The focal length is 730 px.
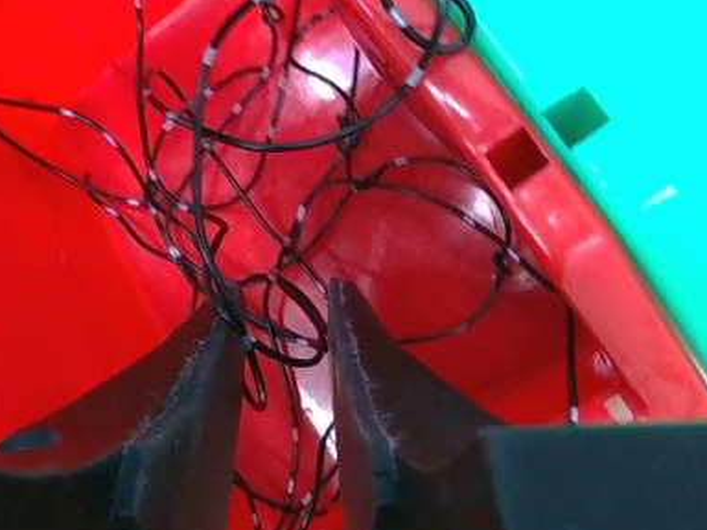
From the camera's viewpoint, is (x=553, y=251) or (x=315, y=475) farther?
(x=315, y=475)

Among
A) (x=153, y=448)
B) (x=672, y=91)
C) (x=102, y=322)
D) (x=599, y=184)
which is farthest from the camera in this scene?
(x=102, y=322)

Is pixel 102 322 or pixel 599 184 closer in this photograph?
pixel 599 184

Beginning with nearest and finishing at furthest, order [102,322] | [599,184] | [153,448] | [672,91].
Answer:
1. [153,448]
2. [599,184]
3. [672,91]
4. [102,322]

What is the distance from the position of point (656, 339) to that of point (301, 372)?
0.347 ft

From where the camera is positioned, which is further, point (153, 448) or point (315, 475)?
point (315, 475)

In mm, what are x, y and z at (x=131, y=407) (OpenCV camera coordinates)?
(-26, 17, 86)

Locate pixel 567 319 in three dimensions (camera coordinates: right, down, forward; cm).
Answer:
(4.9, 1.2, 17.2)

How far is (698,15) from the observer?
6.49 inches

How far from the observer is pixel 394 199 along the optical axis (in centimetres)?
18.8

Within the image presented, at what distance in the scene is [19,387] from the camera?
15.1 centimetres

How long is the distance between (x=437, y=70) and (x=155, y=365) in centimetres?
5.9

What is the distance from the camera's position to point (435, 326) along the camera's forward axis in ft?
0.604

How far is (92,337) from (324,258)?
6.3 centimetres

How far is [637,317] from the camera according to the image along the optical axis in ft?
0.345

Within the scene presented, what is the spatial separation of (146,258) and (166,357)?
0.112m

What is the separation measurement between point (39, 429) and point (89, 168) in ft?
0.500

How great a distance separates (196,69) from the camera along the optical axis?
20.4 cm

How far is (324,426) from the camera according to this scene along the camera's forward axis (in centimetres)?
19.2

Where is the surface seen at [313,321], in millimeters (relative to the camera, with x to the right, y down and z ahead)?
(-11, 14, 192)

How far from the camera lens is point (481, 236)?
0.593 ft

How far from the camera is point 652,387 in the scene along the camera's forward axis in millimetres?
112

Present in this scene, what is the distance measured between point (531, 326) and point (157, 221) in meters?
0.106
